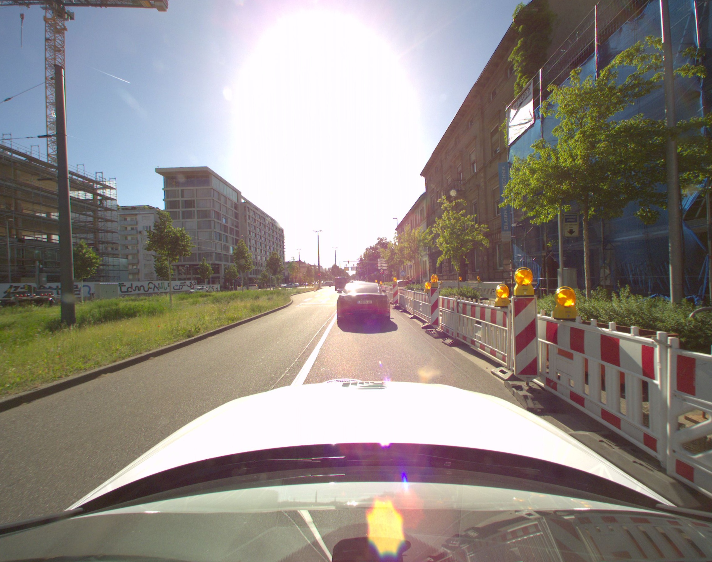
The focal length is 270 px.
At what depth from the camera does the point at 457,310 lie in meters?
6.23

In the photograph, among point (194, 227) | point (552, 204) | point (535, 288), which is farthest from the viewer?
point (194, 227)

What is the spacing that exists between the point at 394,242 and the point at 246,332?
102 ft

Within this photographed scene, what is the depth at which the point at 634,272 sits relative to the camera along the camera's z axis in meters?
7.61

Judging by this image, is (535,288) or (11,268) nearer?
(535,288)

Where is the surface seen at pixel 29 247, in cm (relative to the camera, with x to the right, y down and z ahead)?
(-4548, -458, 3846)

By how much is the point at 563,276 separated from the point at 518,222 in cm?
559

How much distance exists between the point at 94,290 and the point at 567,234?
2140 inches

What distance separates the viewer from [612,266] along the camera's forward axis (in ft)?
32.9

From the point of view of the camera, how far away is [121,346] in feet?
20.1

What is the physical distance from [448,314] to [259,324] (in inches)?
251

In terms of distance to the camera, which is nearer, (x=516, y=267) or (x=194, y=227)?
(x=516, y=267)

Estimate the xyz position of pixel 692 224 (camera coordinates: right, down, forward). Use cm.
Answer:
(806, -134, 632)

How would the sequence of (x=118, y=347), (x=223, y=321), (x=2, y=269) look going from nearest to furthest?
1. (x=118, y=347)
2. (x=223, y=321)
3. (x=2, y=269)

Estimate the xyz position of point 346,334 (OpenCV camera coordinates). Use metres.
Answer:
(-0.26, 1.47, 7.51)

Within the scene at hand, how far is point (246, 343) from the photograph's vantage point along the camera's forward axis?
6782 millimetres

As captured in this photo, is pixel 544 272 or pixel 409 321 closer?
pixel 409 321

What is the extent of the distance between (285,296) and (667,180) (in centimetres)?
2028

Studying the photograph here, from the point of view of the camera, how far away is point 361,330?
8.20 meters

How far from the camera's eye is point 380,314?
9.11 meters

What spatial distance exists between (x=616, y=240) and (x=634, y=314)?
443 centimetres

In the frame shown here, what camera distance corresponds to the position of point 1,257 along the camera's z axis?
3463cm

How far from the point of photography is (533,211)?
7.99 metres
